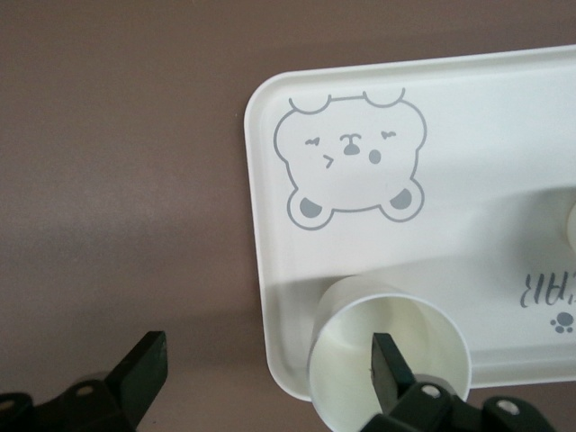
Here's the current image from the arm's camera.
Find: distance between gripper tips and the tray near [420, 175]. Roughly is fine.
Estimated at 15 cm.
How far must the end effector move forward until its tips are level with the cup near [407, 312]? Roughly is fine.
Roughly 7 cm ahead of the tips.
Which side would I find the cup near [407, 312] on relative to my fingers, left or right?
I'd say right.
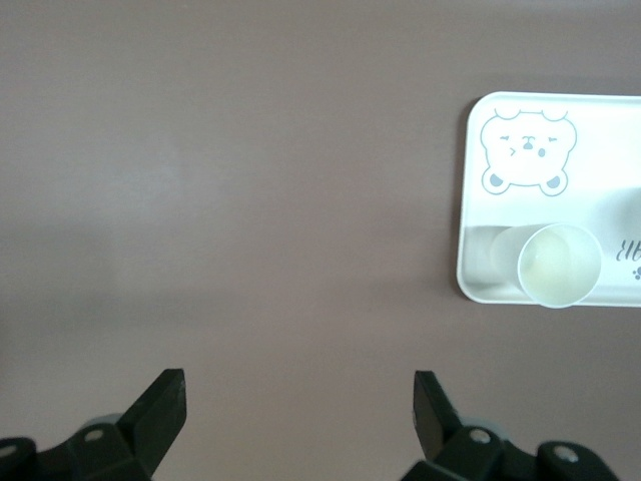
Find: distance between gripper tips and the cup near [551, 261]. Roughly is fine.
Estimated at 35 cm.
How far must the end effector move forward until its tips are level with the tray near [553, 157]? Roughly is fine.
Roughly 26 cm ahead of the tips.
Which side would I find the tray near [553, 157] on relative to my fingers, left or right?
I'd say right.
